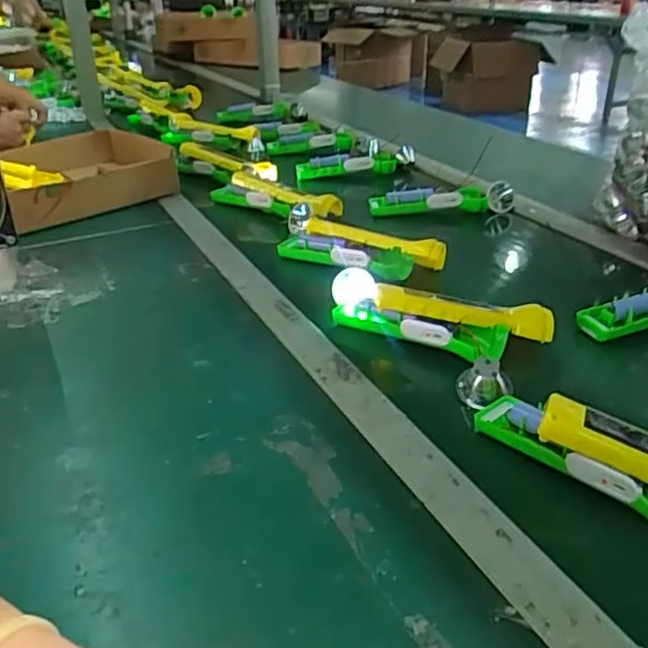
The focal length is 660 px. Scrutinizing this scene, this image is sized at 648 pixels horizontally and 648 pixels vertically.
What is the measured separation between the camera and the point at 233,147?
1.234 metres

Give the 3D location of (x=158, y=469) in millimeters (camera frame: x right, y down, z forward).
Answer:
(-116, 102, 460)

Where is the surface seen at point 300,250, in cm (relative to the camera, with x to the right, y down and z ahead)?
(-2.8, -8.7, 77.9)

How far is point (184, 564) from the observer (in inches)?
15.28

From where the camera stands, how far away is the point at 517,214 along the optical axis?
36.80 inches

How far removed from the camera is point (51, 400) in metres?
0.533

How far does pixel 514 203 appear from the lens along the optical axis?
92.3cm

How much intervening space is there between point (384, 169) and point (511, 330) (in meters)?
0.576

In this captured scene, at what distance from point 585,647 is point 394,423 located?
0.204m

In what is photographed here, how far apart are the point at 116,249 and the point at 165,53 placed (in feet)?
5.831

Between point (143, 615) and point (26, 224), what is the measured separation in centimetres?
65.6

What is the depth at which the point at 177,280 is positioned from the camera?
0.734 meters

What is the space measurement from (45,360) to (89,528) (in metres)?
0.211

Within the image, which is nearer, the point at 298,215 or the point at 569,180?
the point at 298,215

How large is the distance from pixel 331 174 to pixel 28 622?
89.7cm

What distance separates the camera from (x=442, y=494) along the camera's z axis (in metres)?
0.437

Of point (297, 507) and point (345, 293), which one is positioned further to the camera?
point (345, 293)

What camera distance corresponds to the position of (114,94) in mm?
1671

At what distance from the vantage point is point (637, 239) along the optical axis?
2.638 ft

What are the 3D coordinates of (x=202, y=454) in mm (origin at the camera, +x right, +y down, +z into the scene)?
(-87, 94, 474)

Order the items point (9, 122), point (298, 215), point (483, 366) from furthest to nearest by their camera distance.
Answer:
point (9, 122) > point (298, 215) > point (483, 366)

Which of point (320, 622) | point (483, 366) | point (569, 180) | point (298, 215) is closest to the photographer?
point (320, 622)
